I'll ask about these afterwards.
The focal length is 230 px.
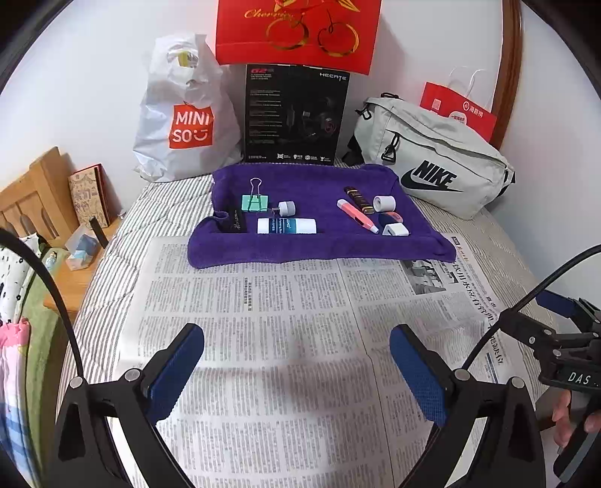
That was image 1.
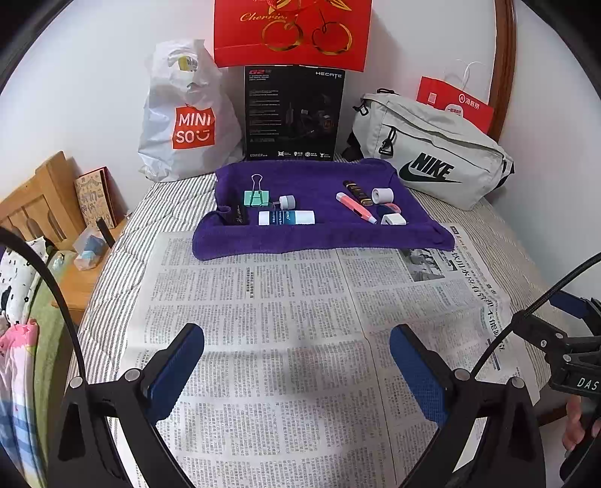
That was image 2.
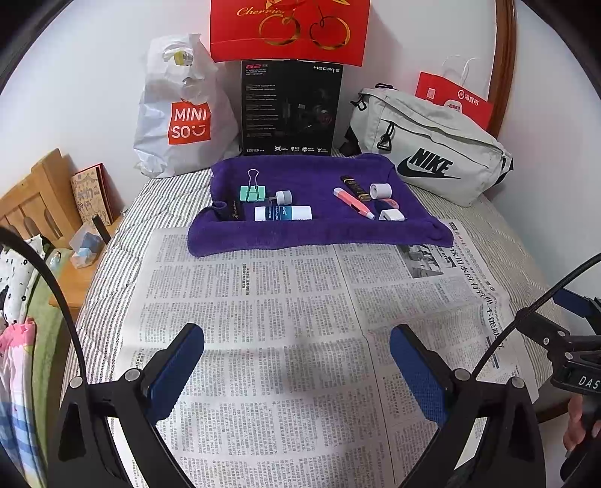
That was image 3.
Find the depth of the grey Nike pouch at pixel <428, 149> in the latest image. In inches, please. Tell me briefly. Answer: Maybe 15.2 inches.
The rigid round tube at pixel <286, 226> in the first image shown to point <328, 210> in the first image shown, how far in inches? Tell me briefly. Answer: About 4.6 inches.
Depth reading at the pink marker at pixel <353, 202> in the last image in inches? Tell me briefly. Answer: Around 14.3 inches.
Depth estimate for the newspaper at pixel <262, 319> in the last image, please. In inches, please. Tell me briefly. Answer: 9.2 inches or so.
